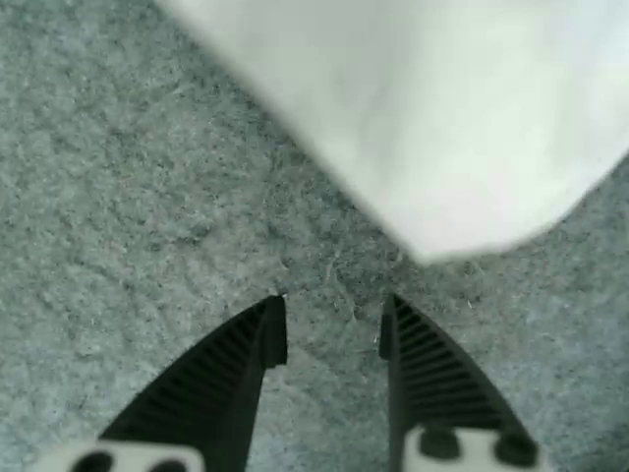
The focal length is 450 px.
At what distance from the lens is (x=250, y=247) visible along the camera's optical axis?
0.605ft

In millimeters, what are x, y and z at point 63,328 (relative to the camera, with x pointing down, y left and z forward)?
(45, 113, 210)

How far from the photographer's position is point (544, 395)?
223 millimetres

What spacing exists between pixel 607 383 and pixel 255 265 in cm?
18.0

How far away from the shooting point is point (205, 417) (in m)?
0.087

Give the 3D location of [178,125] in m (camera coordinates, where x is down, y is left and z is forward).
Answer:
(-0.038, 0.045, 0.160)

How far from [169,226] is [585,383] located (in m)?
0.207

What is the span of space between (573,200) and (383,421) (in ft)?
0.475

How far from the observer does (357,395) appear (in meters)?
0.225

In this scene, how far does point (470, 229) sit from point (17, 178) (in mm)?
173

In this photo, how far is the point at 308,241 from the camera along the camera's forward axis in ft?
0.591

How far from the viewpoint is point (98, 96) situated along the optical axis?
157 millimetres

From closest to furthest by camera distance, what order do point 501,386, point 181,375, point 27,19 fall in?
1. point 181,375
2. point 27,19
3. point 501,386

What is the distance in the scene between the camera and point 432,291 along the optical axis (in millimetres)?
185

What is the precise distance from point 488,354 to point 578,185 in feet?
0.289

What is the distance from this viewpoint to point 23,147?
167 mm

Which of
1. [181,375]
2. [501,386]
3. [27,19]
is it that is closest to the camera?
[181,375]

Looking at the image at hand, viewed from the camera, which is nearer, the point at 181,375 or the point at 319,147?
the point at 181,375

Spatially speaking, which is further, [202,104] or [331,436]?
[331,436]

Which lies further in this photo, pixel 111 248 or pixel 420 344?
pixel 111 248

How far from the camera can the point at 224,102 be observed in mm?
155

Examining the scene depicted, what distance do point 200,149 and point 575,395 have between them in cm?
21.4

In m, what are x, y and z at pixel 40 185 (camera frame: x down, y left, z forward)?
(-0.018, 0.102, 0.174)
